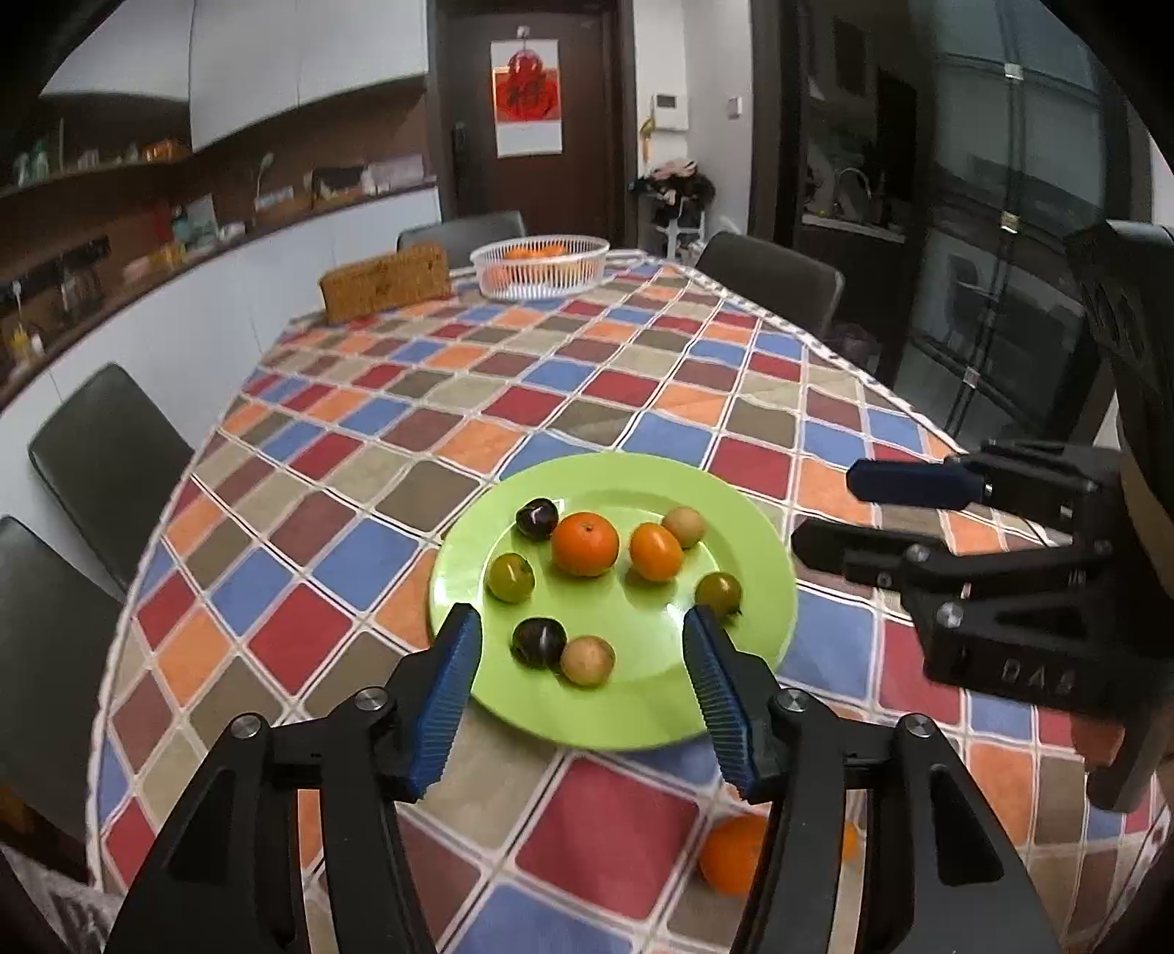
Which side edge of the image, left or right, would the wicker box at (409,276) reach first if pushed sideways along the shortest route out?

left

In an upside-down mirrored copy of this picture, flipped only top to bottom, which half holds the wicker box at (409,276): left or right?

left

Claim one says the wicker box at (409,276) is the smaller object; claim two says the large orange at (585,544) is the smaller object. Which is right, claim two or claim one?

claim two

